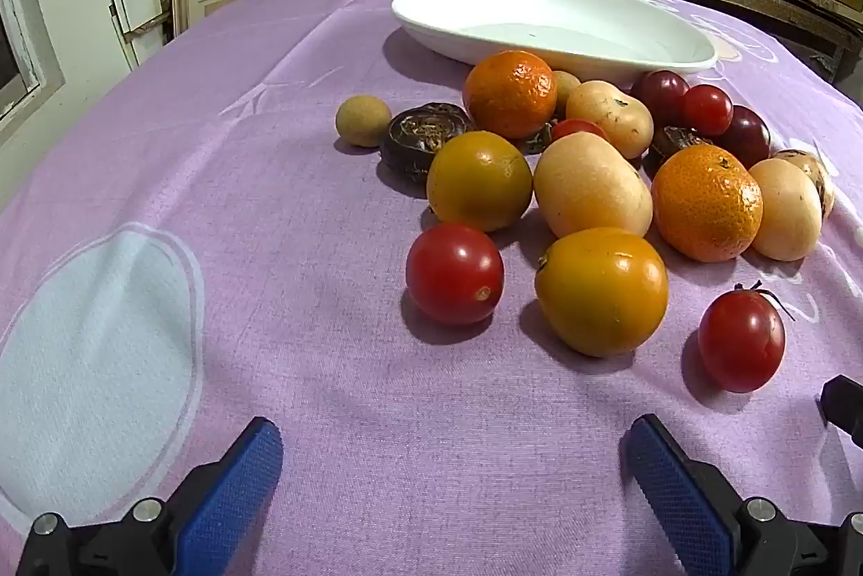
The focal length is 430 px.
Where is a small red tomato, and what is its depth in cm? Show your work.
Pixel: (455, 267)
Endpoints: (454, 224), (454, 324)
Span in pixels = 324 - 224 = 100 px
Physical span ≈ 2.9 cm
Distance from the camera = focal length × physical span / span in pixels = 430 × 2.9 / 100 = 12.5 cm
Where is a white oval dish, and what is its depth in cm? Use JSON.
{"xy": [586, 30], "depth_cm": 31.3}
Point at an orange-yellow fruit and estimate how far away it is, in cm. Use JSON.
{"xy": [708, 208], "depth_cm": 12.8}
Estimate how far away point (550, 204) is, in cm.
13.4
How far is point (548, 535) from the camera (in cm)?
9.7
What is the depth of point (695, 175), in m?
0.13
